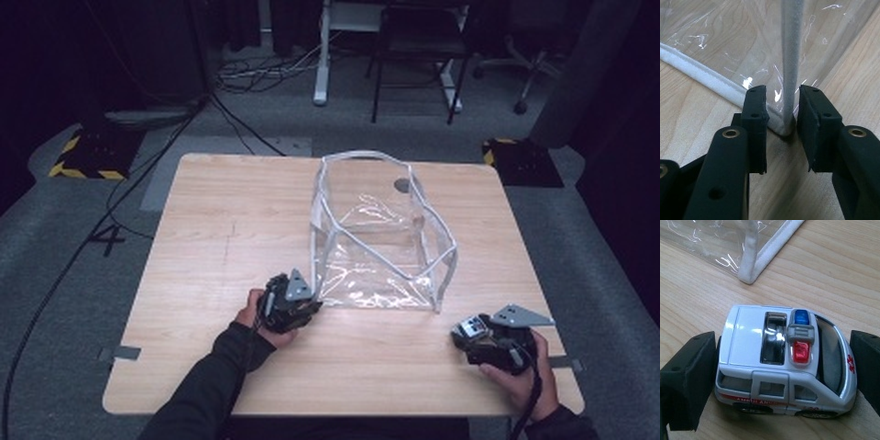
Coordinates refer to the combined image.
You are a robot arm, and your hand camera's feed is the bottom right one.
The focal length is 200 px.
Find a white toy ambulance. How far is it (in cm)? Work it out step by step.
Location: (784, 361)
Edges: (719, 356), (856, 367)
Size in the image = √((856 − 719)² + (367 − 356)²) = 137 px
True size ≈ 5.5 cm
Depth = focal length × true size / size in the image = 200 × 5.5 / 137 = 8.0 cm
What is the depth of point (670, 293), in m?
0.13
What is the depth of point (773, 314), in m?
0.09
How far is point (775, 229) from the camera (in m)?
0.17
